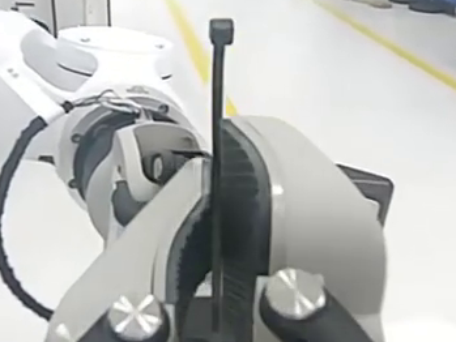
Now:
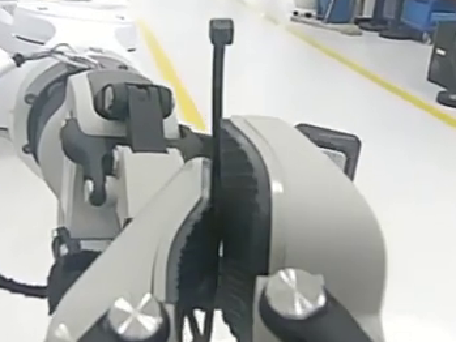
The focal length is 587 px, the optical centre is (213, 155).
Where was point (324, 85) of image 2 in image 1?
[351, 60]
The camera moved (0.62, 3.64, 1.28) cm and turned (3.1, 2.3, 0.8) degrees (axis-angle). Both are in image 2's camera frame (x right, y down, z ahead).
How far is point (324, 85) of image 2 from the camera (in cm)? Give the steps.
Same point in image 1: (351, 60)
Lens distortion: small
Without the rotation = (351, 60) rotated by (-3.1, -2.3, -0.8) degrees = (324, 91)
Shift in y = 91 - 85 = 6 px, too small to triangulate
Estimated depth ~ 386.0 cm
